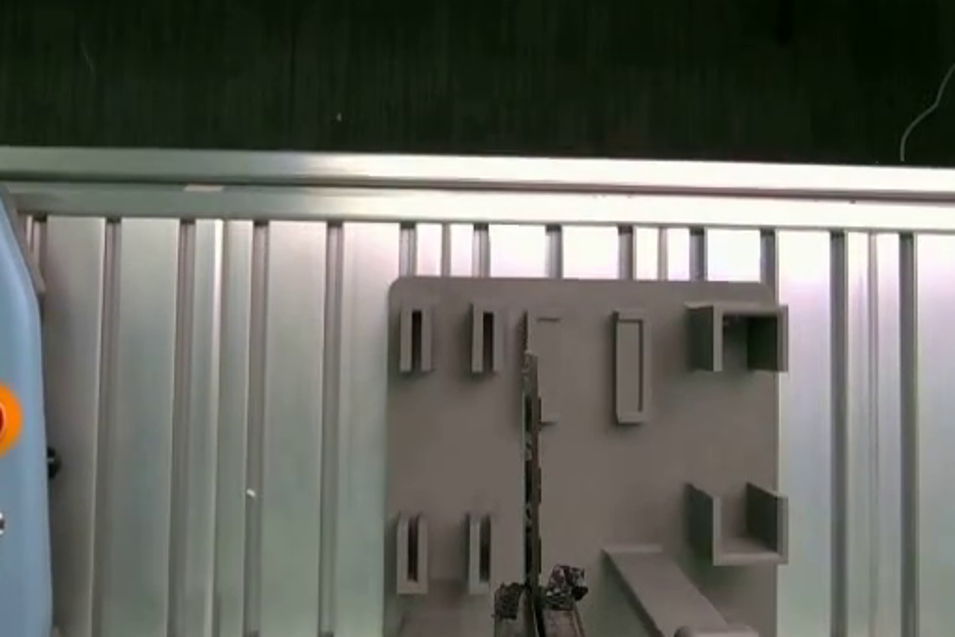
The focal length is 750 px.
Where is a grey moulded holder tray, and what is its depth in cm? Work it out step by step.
Pixel: (661, 503)
Edges: (388, 479), (774, 484)
Apparent size = sqrt((774 - 388)^2 + (484 - 479)^2) = 386 px
Actual size ≈ 20.6 cm
Distance = focal length * actual size / apparent size = 750 * 20.6 / 386 = 40.0 cm
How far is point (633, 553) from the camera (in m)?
0.383
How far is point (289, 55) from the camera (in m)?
1.220
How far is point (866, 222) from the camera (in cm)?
41.2
